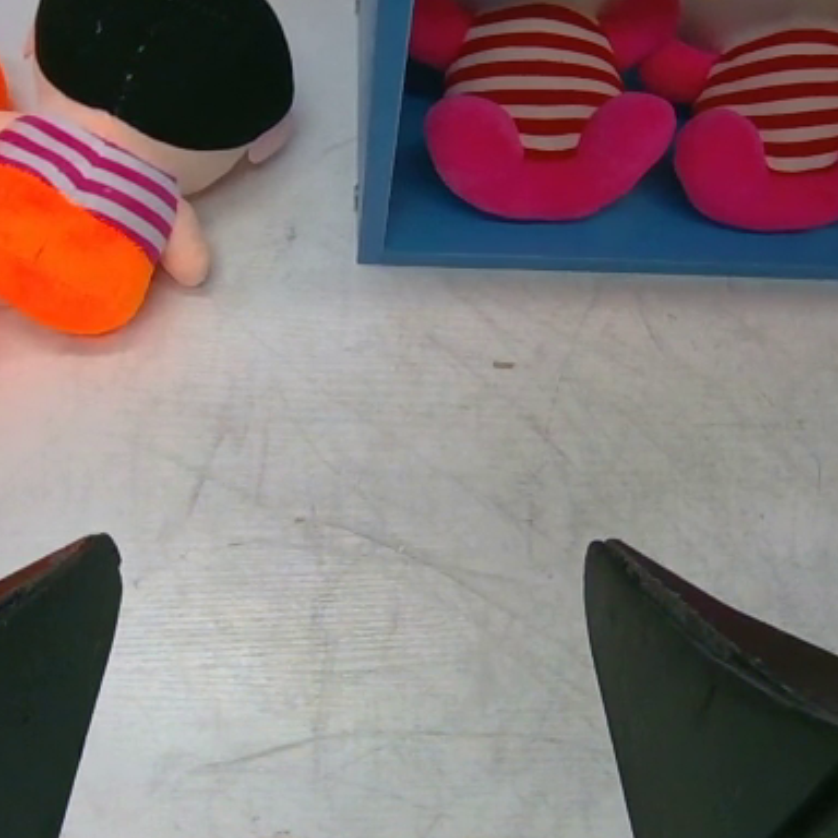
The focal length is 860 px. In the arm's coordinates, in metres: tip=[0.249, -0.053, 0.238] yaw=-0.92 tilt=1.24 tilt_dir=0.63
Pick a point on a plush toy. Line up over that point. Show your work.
Plush toy: at (808, 22)
Going straight down, the gripper lands at: (334, 683)
Offset right in the picture ≈ 0.202 m
Offset up in the picture ≈ 0.284 m
Picture right, in the arm's axes = (cos(yaw), sin(yaw)) = (cos(-0.92), sin(-0.92)) = (0.606, -0.796)
Picture up, in the arm's axes = (-sin(yaw), cos(yaw)) = (0.796, 0.606)
Move = offset right × picture right + offset up × picture up = 0.202 × (0.606, -0.796) + 0.284 × (0.796, 0.606) = (0.348, 0.011) m
New position = tip + move = (0.249, -0.053) + (0.348, 0.011) = (0.597, -0.042) m
Distance to move = √(0.348² + 0.011²) = 0.348 m
Lined up before the move (within 0.02 m)? 0.348 ≥ 0.02, so no
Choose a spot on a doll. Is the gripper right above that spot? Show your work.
Doll: at (531, 16)
Going straight down, the gripper lands at: (334, 683)
Offset right in the picture ≈ 0.076 m
Offset up in the picture ≈ 0.279 m
Picture right, in the arm's axes = (cos(yaw), sin(yaw)) = (cos(-0.92), sin(-0.92)) = (0.606, -0.796)
Picture up, in the arm's axes = (-sin(yaw), cos(yaw)) = (0.796, 0.606)
Move = offset right × picture right + offset up × picture up = 0.076 × (0.606, -0.796) + 0.279 × (0.796, 0.606) = (0.268, 0.109) m
New position = tip + move = (0.249, -0.053) + (0.268, 0.109) = (0.517, 0.056) m
Distance to move = √(0.268² + 0.109²) = 0.289 m
Lined up (within 0.02 m)? 0.289 ≥ 0.02, so no
